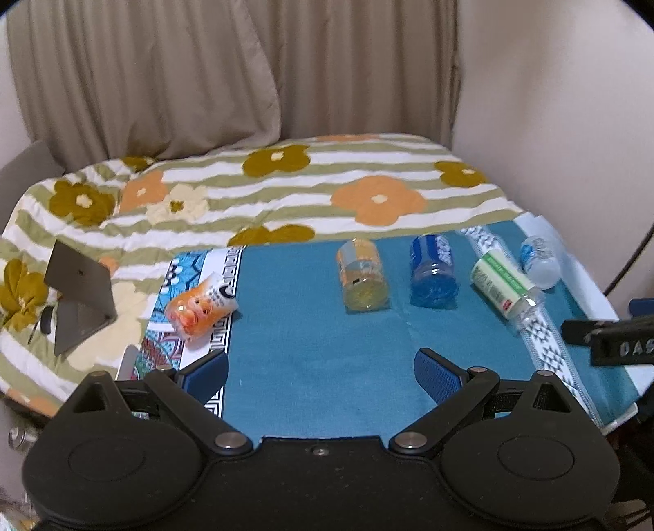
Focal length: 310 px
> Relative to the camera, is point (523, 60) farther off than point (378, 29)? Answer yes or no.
no
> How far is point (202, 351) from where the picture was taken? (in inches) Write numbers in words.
fourteen inches
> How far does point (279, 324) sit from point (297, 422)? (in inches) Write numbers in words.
five inches
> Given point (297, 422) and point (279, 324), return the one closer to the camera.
point (297, 422)
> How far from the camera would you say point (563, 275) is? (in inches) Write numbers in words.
fifteen inches
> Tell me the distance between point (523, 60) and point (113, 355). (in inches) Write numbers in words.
sixty-one inches
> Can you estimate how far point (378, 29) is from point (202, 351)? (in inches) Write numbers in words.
fifty-nine inches
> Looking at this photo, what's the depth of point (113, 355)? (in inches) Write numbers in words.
twenty-two inches
